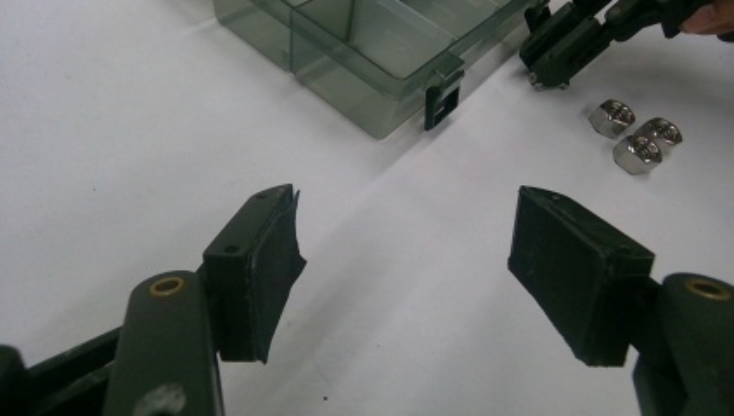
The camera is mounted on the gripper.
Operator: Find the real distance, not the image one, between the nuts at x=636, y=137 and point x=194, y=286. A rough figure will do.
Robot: 10 inches
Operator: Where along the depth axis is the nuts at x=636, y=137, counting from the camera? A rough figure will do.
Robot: 8 inches
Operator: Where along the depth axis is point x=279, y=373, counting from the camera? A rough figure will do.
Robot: 5 inches
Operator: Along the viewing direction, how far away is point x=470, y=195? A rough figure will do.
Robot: 7 inches
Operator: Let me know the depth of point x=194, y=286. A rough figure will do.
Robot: 3 inches
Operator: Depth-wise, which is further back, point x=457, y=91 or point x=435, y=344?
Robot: point x=457, y=91
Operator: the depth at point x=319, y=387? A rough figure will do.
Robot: 5 inches
